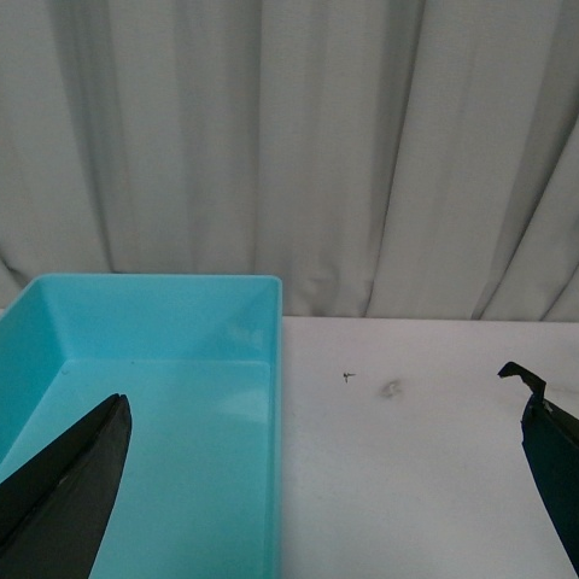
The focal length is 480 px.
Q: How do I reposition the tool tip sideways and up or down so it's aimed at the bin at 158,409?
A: 11.8 cm to the left / 25.3 cm down
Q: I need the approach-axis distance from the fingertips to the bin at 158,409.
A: approximately 26.6 cm
